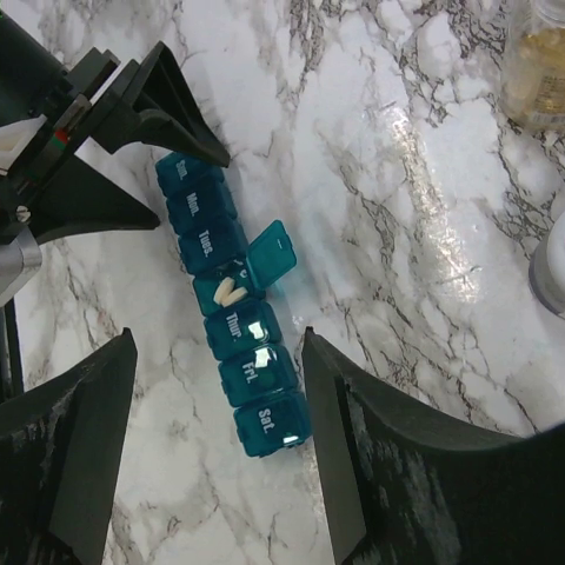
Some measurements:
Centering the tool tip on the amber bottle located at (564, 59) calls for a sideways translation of 13.7 centimetres to the right.
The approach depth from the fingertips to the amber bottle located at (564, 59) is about 10.4 centimetres.
